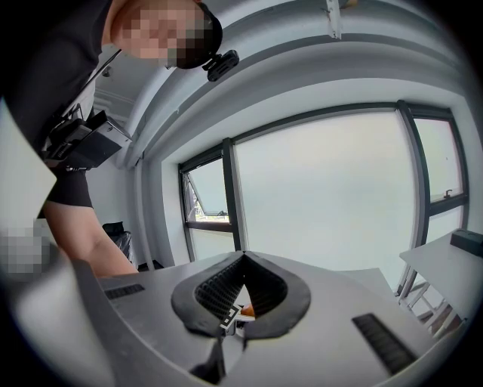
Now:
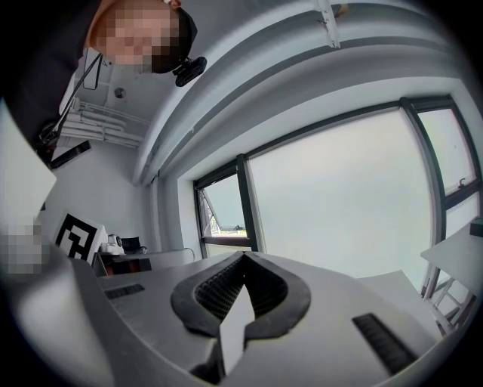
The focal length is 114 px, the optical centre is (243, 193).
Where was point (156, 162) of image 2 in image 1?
[140, 144]
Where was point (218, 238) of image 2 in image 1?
[202, 223]
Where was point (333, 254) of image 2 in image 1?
[313, 245]
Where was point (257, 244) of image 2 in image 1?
[239, 230]
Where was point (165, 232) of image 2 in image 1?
[149, 216]
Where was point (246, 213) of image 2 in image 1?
[229, 199]
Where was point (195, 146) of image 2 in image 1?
[181, 127]
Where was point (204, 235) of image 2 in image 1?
[188, 220]
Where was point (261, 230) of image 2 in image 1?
[243, 216]
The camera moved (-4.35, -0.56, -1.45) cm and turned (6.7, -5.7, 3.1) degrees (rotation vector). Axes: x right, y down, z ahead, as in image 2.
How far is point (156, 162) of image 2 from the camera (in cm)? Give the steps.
In image 1: (140, 144)
Lens distortion: too large to triangulate
Depth ≈ 118.8 cm
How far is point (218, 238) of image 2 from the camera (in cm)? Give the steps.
In image 1: (202, 223)
Lens distortion: small
Without the rotation = (202, 223) rotated by (-6.7, 5.7, -3.1) degrees = (215, 239)
Shift in x = 215 - 218 = -3 px, too small to triangulate
Depth ≈ 128.6 cm
